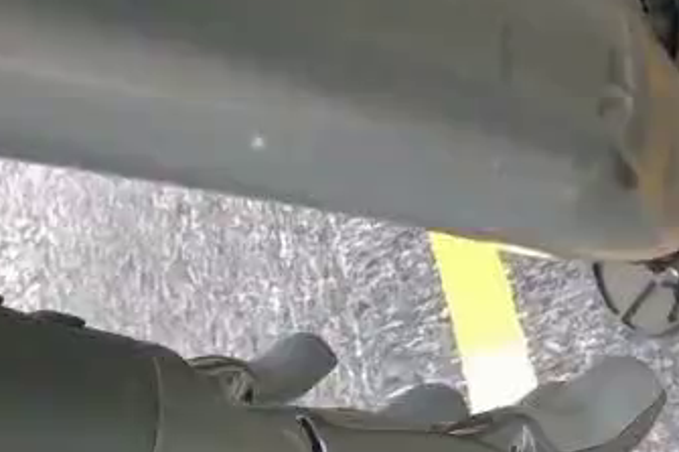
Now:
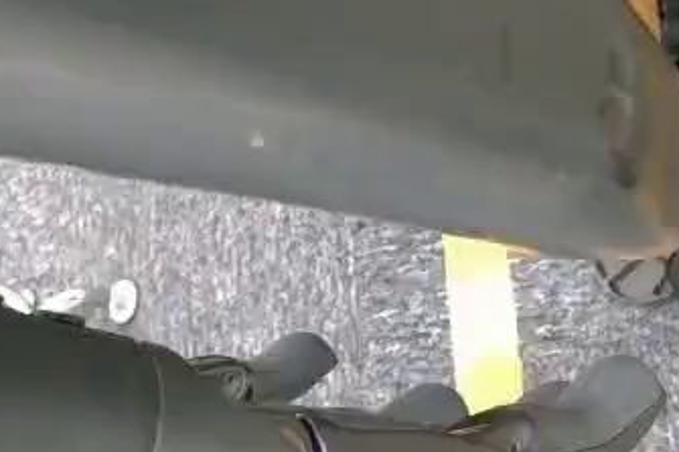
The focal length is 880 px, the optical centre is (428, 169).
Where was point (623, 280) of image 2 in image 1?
[635, 313]
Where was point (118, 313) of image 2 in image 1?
hidden
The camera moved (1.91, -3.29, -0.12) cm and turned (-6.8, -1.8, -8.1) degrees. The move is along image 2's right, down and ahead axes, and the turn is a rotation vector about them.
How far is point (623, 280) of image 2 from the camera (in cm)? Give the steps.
Same point in image 1: (635, 313)
Lens distortion: small
Corrected for the turn = (635, 313) rotated by (6.8, 1.8, 8.1) degrees = (646, 238)
Disparity in y = 238 − 280 = -42 px
Pixels from centre = 238 − 169 = 69 px
Depth = (focal length × move down − pixels from centre × move ahead) / disparity = (880 × (-3.29) − 69 × (-0.12)) / (-42) = (-2895.2 − (-8.28)) / (-42) = -2886.92 / (-42) = 68.7 cm
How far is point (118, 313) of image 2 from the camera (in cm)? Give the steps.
Same point in image 1: hidden, so can't triangulate
Depth ≈ 103.3 cm
